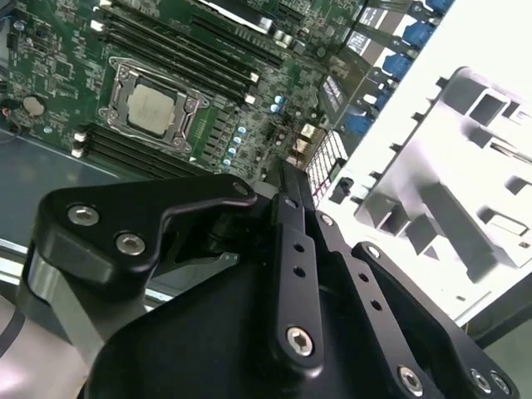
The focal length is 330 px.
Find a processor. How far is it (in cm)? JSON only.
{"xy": [154, 103], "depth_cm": 32.9}
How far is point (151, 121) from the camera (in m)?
0.339
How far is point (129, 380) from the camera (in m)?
0.052
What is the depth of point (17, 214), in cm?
39.8
